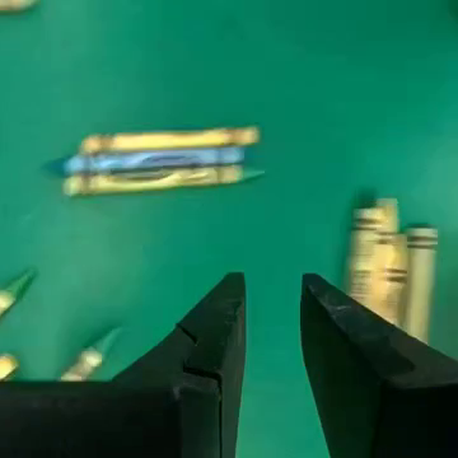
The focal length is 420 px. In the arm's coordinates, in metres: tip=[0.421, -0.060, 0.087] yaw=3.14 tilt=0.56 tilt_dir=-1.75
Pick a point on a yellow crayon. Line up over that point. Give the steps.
Yellow crayon: pixel (216, 138)
Going straight down, the gripper lands at: (242, 301)
Offset right in the picture: about -0.013 m
Offset up in the picture: about 0.077 m
Picture right, in the arm's axes = (cos(yaw), sin(yaw)) = (cos(3.14), sin(3.14)) = (-1.000, 0.002)
Picture up, in the arm's axes = (-sin(yaw), cos(yaw)) = (-0.002, -1.000)
Move = offset right * picture right + offset up * picture up = -0.013 * (-1.000, 0.002) + 0.077 * (-0.002, -1.000) = (0.013, -0.077) m
Target = tip + move = (0.421, -0.060) + (0.013, -0.077) = (0.434, -0.137) m
Distance to move = sqrt(0.013^2 + (-0.077)^2) = 0.078 m
Already lined up (within 0.02 m)? 0.078 >= 0.02, so no
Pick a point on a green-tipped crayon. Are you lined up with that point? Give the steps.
Green-tipped crayon: pixel (89, 358)
Going straight down, the gripper lands at: (242, 301)
Offset right in the picture: about -0.067 m
Offset up in the picture: about -0.025 m
Picture right, in the arm's axes = (cos(yaw), sin(yaw)) = (cos(3.14), sin(3.14)) = (-1.000, 0.002)
Picture up, in the arm's axes = (-sin(yaw), cos(yaw)) = (-0.002, -1.000)
Move = offset right * picture right + offset up * picture up = -0.067 * (-1.000, 0.002) + (-0.025) * (-0.002, -1.000) = (0.067, 0.025) m
Target = tip + move = (0.421, -0.060) + (0.067, 0.025) = (0.488, -0.035) m
Distance to move = sqrt(0.067^2 + 0.025^2) = 0.072 m
Lined up (within 0.02 m)? 0.072 >= 0.02, so no
